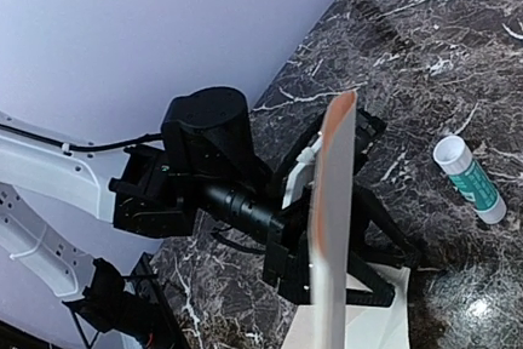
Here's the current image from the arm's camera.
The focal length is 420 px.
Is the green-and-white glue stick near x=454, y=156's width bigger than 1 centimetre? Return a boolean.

True

